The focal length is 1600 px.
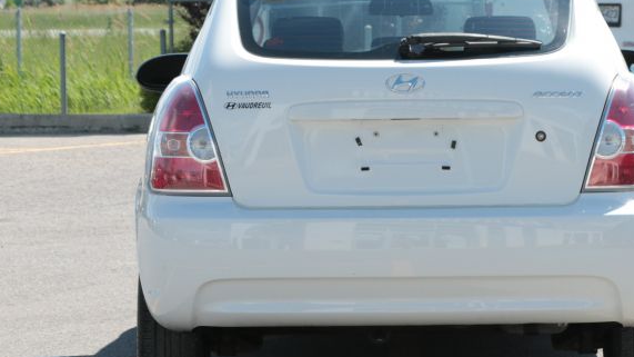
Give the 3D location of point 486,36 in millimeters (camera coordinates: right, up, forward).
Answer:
(552, 463, 5191)

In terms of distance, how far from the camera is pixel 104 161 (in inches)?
550

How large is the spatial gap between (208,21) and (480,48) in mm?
964

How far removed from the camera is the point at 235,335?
17.5ft

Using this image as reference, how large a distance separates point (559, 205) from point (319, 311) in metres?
0.82

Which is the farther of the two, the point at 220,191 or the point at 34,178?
the point at 34,178

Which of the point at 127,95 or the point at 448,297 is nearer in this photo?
the point at 448,297

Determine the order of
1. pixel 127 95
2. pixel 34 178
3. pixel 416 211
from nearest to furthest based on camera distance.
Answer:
pixel 416 211 < pixel 34 178 < pixel 127 95

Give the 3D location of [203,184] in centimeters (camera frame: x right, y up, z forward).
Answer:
(-36, -2, 506)

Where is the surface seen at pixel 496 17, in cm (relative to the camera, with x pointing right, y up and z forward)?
(60, 54, 530)

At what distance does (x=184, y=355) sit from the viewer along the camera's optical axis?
17.4 ft

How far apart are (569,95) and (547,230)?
45 cm

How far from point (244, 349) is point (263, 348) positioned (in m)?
1.14

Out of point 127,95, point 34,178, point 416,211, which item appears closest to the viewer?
point 416,211

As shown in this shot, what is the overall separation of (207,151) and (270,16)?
1.86 feet

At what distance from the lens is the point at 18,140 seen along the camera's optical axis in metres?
16.7

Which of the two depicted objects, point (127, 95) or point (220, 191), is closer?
point (220, 191)

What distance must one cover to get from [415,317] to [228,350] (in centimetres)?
75

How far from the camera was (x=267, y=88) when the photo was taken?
16.6 ft

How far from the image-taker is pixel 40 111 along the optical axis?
66.4 ft

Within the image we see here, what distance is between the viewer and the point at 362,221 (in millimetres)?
4916

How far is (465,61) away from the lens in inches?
200

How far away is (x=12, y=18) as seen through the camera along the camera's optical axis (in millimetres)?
26386
